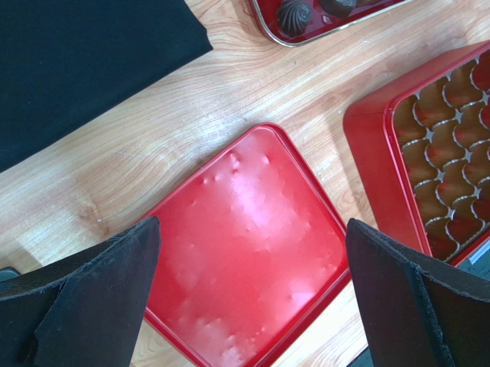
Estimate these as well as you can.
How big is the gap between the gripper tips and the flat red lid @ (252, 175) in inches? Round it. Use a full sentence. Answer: From the end effector fingertips to the flat red lid @ (252, 175) it is 6 inches.
